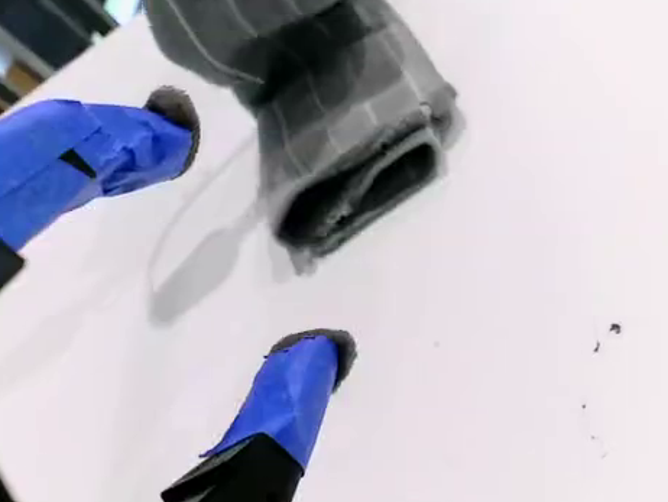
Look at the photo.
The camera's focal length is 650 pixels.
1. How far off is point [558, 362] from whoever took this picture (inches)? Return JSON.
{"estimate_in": 7.3}
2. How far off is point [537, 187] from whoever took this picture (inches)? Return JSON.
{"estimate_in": 8.8}
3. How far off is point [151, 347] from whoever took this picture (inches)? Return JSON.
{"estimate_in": 11.1}
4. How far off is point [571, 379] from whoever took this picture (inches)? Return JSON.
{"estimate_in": 7.1}
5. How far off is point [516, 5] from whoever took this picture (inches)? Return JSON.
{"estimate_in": 10.7}
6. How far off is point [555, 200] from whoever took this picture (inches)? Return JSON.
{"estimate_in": 8.5}
